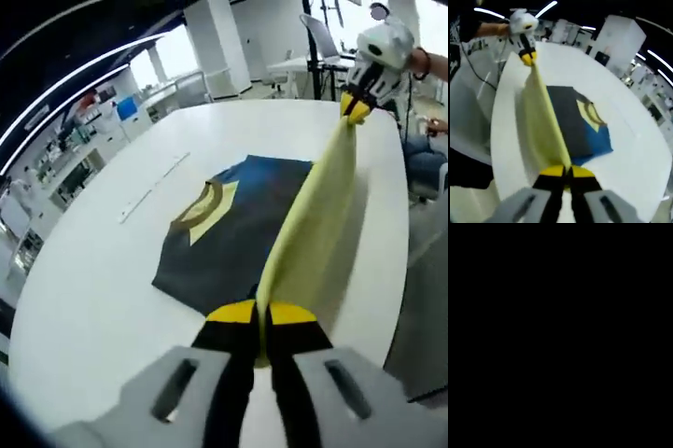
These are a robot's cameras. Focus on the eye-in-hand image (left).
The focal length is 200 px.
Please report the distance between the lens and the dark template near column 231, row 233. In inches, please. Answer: 12.4 in
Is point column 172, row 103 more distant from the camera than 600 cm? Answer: no
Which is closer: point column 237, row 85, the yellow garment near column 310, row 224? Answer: the yellow garment near column 310, row 224
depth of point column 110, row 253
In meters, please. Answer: 0.416 m
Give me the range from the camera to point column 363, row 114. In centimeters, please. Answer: 21.1 cm
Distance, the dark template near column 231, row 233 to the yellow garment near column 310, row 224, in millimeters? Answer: 169 mm
